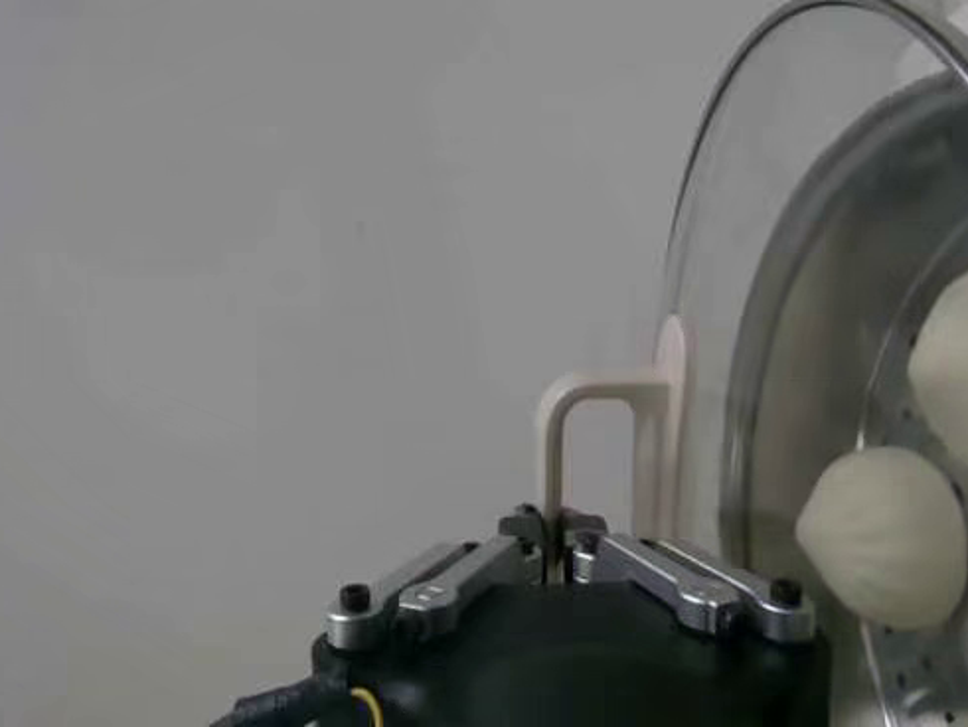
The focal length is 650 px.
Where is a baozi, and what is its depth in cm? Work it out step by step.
Location: (880, 528)
Edges: (827, 584), (953, 496)
Apparent size = √((953 - 827)² + (584 - 496)²) = 154 px
Actual size ≈ 6.5 cm
Depth = focal length · actual size / apparent size = 650 · 6.5 / 154 = 27.4 cm
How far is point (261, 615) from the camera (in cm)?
51.2
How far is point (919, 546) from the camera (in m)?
0.257
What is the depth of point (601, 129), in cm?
50.5
